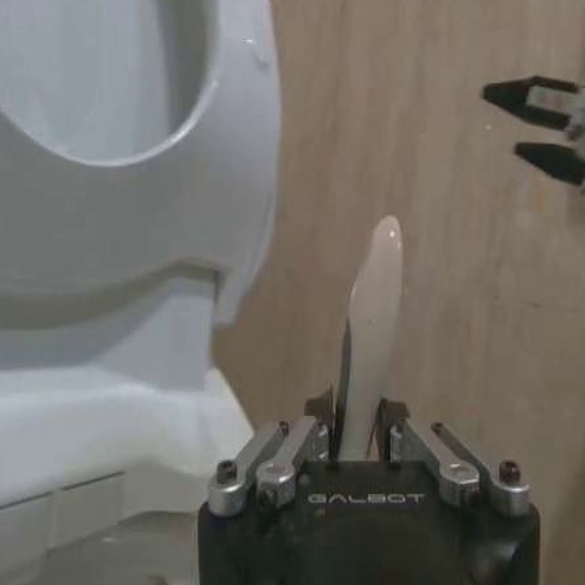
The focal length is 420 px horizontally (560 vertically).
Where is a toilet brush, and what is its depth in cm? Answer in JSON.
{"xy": [364, 339], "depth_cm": 17.6}
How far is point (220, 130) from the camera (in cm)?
33.2
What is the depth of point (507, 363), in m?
0.559
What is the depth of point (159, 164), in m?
0.294
